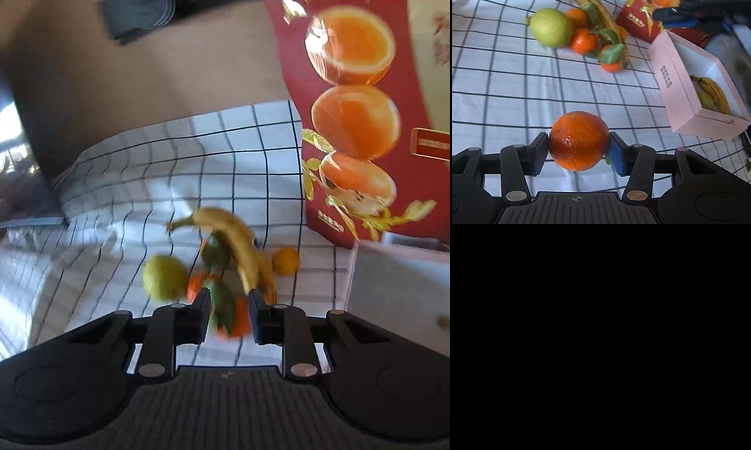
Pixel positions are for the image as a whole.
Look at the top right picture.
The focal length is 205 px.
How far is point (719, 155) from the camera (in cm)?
29.6
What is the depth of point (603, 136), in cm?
13.0
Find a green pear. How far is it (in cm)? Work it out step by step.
Location: (551, 27)
Endpoints: (539, 9), (564, 46)
Size in the image = sqrt((564 - 539)^2 + (46 - 9)^2) = 45 px
Actual size: about 6.7 cm
Depth = focal length * actual size / size in the image = 205 * 6.7 / 45 = 30.5 cm
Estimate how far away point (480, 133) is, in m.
0.192
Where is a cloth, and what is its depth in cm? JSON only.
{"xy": [466, 84], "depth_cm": 22.1}
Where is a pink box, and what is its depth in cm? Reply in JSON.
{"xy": [672, 81], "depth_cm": 31.7}
